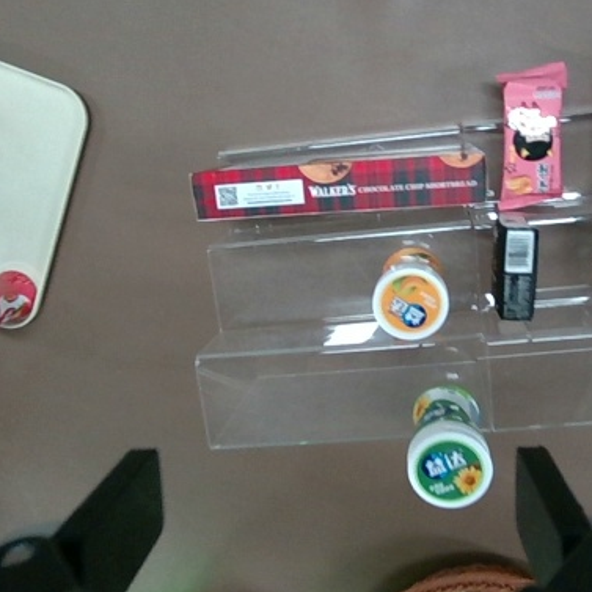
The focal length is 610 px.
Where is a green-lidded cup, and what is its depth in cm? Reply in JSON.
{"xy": [448, 462], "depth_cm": 39.0}
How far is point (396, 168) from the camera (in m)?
0.48
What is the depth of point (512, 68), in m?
0.57
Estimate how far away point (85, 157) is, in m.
0.61
